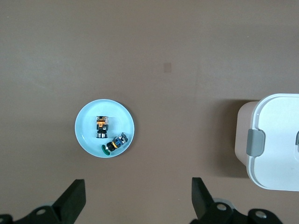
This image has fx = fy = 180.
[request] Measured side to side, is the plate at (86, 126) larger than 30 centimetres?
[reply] no
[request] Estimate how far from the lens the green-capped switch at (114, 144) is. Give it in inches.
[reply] 21.5 inches
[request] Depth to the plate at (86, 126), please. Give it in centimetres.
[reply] 57.8 centimetres
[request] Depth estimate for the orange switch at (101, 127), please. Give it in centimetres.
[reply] 53.9 centimetres
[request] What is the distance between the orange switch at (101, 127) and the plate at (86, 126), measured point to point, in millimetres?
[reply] 72 millimetres
